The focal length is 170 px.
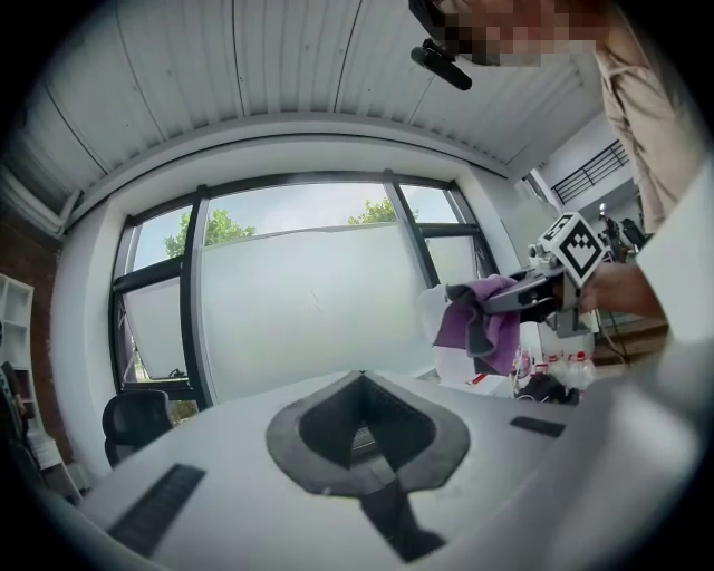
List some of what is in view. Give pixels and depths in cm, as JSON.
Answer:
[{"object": "cloth", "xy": [481, 323], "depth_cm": 21.5}]

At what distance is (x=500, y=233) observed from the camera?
1.347 metres

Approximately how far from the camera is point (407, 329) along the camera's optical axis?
1135mm

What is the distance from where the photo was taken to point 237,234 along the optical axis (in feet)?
3.529

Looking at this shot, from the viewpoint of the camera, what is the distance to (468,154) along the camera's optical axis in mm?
1427

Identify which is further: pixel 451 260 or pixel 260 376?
pixel 451 260

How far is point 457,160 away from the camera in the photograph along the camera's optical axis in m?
1.460

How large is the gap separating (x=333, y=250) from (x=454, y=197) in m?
1.647

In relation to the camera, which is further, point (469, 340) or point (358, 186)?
point (358, 186)

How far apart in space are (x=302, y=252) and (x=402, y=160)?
1.275m

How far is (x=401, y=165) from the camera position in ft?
4.663

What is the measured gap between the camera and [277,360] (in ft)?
2.977

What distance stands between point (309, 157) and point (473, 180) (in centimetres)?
170.4

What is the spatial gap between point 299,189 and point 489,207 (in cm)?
186.5

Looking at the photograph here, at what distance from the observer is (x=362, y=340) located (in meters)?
1.049

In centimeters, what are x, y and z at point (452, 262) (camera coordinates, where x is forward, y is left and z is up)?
(141.3, -86.0, 20.6)

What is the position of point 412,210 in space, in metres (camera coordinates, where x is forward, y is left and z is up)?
(1.499, -0.520, 0.723)

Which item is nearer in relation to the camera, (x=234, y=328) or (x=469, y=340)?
(x=469, y=340)
